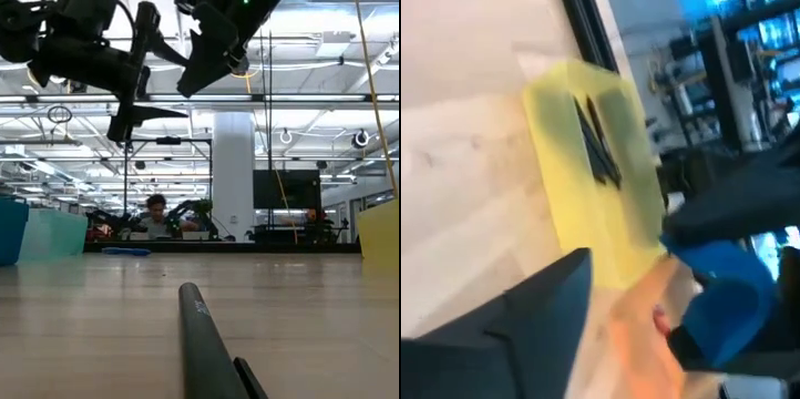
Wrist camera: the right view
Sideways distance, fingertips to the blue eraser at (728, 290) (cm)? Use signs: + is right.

1.0

